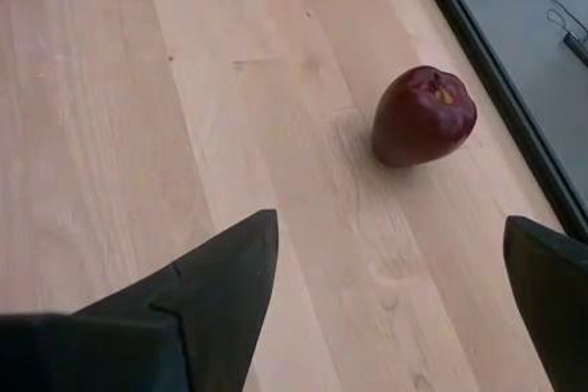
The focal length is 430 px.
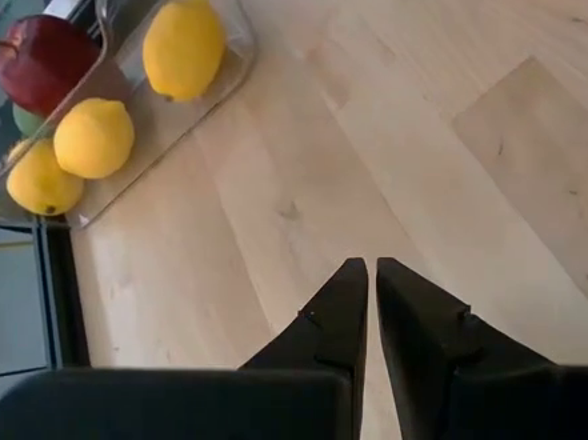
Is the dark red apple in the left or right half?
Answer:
left
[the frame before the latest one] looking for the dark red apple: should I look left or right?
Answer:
right
